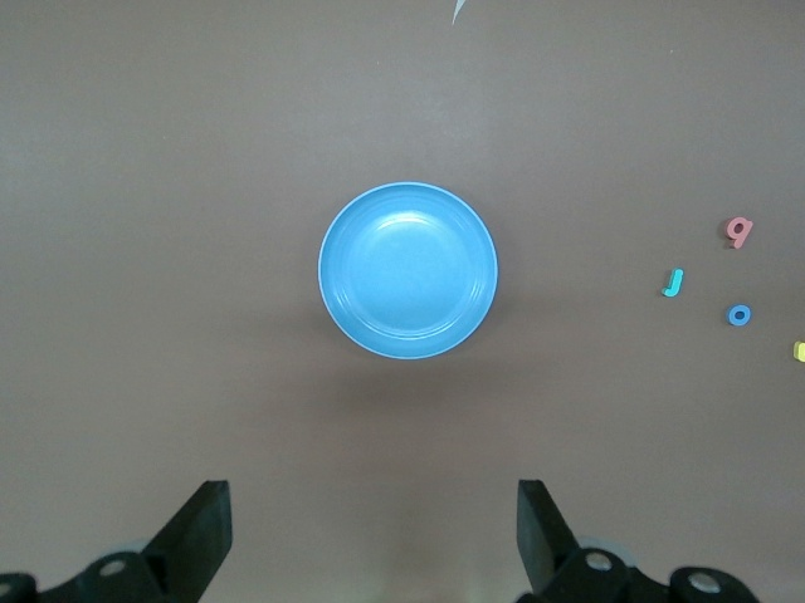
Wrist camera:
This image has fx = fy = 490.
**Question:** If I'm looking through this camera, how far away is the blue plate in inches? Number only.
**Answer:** 22

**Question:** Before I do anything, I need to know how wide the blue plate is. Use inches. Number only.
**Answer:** 8

